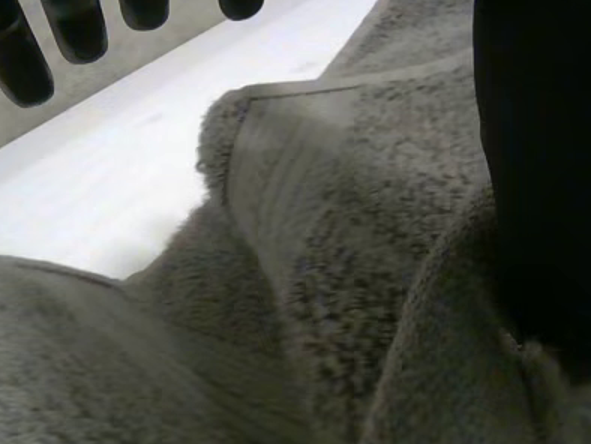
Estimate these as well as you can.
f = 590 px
1. What's the z-distance of pixel (189, 167) from the camera? Answer in centimetres. Number only.
32.1
2. How far into the scene is pixel (302, 23), counting from the camera? Answer in centimetres. Number only.
53.1
3. I'd like the distance from the camera to pixel (15, 228). Answer in centimetres. Number only.
34.7
